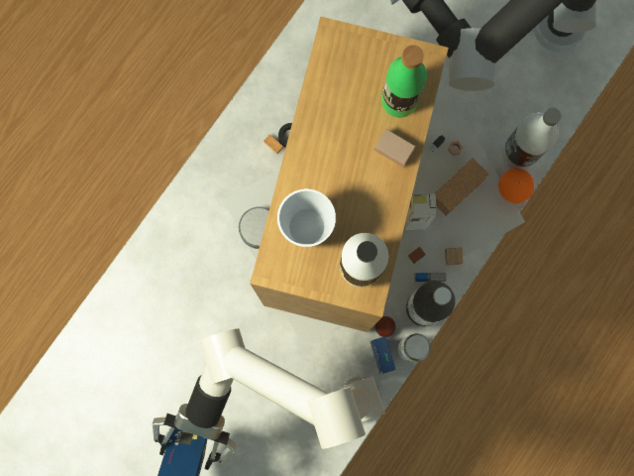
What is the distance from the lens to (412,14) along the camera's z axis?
2.19 m

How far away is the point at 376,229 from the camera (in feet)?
5.39

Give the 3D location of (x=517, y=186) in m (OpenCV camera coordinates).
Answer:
(0.408, -0.104, 2.069)

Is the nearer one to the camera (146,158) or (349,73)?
(349,73)

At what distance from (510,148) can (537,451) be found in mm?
988

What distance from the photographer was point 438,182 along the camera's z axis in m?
2.14

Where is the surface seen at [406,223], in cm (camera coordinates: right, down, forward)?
(18.4, -2.9, 208.3)

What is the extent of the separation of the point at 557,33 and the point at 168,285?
0.97 metres

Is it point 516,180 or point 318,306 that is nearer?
point 318,306

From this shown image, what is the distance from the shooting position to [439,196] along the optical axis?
6.786 ft

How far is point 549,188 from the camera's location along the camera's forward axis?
109.46 inches

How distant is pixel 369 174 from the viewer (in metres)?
1.66

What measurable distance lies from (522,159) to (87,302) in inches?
36.83

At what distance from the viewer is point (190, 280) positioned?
82.92 inches

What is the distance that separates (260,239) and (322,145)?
0.46m

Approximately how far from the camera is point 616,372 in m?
2.71
